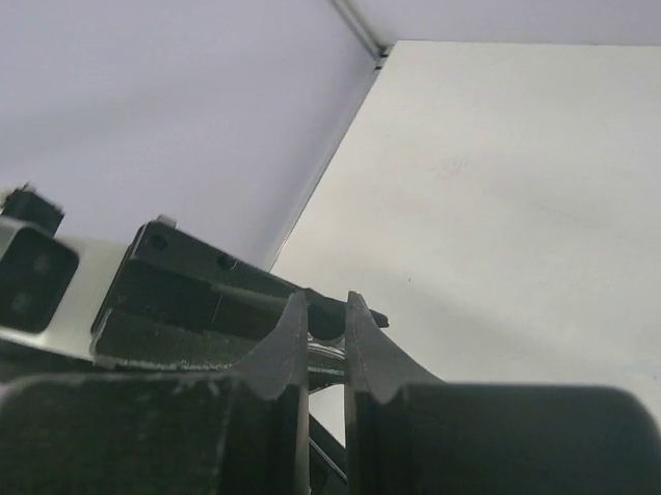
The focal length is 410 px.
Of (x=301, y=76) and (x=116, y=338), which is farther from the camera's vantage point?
(x=301, y=76)

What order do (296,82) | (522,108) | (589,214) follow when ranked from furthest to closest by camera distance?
1. (296,82)
2. (522,108)
3. (589,214)

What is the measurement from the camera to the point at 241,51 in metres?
0.70

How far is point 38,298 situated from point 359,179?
64.2 cm

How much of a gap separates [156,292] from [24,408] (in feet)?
0.57

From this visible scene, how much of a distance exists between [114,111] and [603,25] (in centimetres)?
70.3

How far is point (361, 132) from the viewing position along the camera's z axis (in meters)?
0.81

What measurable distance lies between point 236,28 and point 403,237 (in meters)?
0.45

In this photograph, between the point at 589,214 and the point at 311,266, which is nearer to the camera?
the point at 589,214

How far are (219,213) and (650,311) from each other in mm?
685

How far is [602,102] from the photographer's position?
54.8 cm

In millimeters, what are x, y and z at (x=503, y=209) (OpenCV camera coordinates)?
(250, -55, 582)

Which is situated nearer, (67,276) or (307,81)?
(67,276)

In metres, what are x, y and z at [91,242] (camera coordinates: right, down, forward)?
(-0.117, -0.003, 0.197)

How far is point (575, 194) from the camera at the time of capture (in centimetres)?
53.0

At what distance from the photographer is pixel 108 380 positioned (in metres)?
0.03

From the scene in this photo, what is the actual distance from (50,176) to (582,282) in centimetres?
73.8

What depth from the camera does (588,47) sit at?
1.915 ft

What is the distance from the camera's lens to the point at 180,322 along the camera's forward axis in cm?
19.8

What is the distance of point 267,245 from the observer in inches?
35.53

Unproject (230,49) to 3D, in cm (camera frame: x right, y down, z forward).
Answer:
(-17.1, -33.8, 69.0)

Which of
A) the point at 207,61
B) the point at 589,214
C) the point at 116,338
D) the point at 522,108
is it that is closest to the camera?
the point at 116,338

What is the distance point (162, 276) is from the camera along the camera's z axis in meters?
0.20
